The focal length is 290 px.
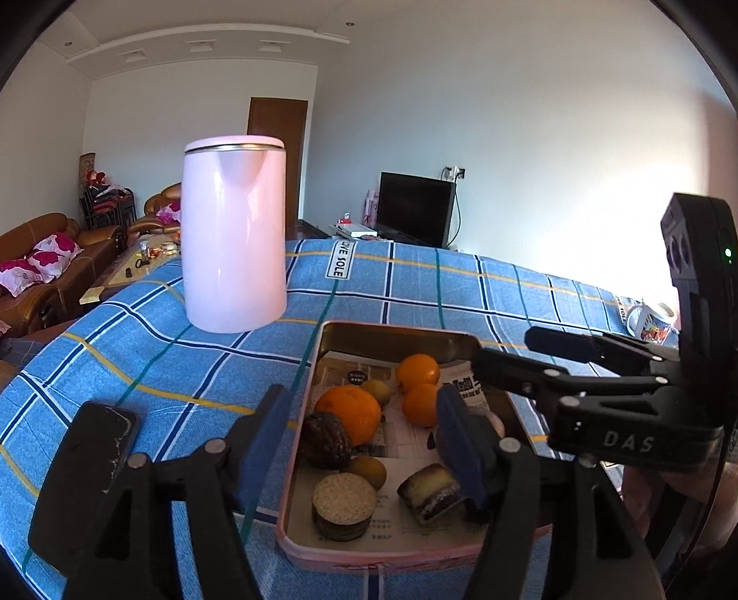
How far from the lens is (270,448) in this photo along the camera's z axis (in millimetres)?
81

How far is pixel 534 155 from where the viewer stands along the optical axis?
3.888 feet

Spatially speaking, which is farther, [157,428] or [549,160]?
[549,160]

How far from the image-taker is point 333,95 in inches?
118.71

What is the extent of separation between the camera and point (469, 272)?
45.8 centimetres

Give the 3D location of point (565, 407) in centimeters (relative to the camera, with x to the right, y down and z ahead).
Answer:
(6.8, 3.6, 7.6)

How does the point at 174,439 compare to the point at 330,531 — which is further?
the point at 174,439

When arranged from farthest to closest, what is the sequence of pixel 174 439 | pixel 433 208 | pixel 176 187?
pixel 176 187 > pixel 433 208 > pixel 174 439

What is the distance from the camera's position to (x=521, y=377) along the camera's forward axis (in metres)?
0.11

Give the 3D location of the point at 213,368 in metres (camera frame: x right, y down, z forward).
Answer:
(-0.144, 0.062, 0.231)

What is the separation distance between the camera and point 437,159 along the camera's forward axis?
1804 millimetres

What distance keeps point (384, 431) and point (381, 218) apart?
2123 mm

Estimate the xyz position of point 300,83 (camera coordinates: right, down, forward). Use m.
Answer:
(-1.002, -3.314, 3.333)

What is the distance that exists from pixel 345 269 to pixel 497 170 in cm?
144.3

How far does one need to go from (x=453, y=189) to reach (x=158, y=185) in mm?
3705

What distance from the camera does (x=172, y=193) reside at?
2.76m

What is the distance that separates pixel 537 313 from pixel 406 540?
41.6cm

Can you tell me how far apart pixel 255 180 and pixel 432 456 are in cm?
29.2

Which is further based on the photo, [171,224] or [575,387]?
[171,224]

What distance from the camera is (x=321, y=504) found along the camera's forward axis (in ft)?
0.38

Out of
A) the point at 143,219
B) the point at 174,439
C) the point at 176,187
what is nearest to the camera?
the point at 174,439

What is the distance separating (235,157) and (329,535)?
0.31 meters

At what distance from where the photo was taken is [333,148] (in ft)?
10.47
